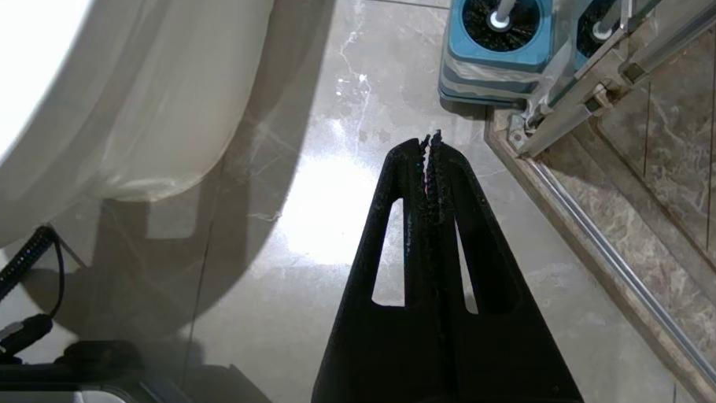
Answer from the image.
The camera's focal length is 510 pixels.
Q: Distance of the surface at (548, 272) from the lens? Tell me briefly.
A: That's 630 millimeters.
Q: Say how far the surface at (239, 373) is from the surface at (522, 159). Tell me briefly.
A: Straight line: 434 millimeters.
Q: So how far away from us is the surface at (580, 279) in this picture? Tell me briefly.
A: Maybe 627 millimeters.
Q: I need the actual distance from the surface at (580, 279) to the surface at (381, 53), not the on-screen one. Tell me briefly.
A: ~386 millimeters
Q: Need depth of the surface at (522, 159) from the camera. Tell me briefly.
A: It's roughly 606 millimeters from the lens.
